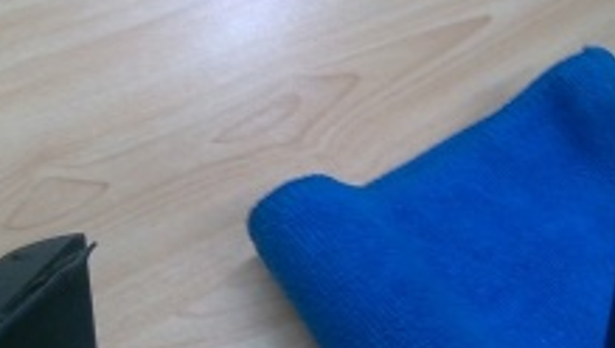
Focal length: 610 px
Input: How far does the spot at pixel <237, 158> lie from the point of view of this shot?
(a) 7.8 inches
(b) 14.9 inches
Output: (a) 7.8 inches
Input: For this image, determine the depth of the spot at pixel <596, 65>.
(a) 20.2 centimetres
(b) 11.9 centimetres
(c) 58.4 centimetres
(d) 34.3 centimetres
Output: (a) 20.2 centimetres
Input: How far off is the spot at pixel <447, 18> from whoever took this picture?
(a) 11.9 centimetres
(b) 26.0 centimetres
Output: (b) 26.0 centimetres
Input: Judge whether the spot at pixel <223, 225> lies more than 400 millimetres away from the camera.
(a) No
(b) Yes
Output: (a) No
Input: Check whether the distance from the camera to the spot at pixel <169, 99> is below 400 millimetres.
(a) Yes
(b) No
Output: (a) Yes
